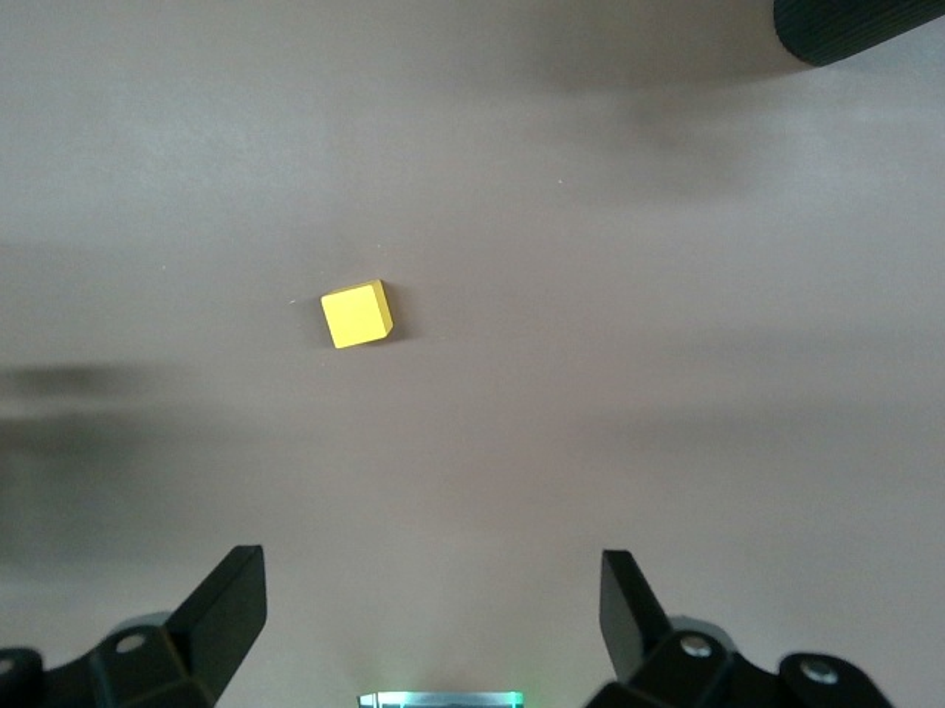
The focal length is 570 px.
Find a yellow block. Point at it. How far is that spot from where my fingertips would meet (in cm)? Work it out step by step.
Where the fingertips would meet: pixel (438, 564), depth ≈ 16.4 cm
Yellow block: pixel (356, 314), depth ≈ 51.4 cm
Ahead = object depth - fingertip depth = 51.4 - 16.4 = 35.0 cm
Right of the fingertips ≈ -9.7 cm
Down from the fingertips ≈ -9.7 cm
Distance = sqrt(ahead^2 + right^2 + down^2) = sqrt(35.0^2 + (-9.7)^2 + (-9.7)^2) = 37.6 cm
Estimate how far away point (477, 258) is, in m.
0.550
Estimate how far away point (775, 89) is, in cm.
50.8
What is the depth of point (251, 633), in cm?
14.1
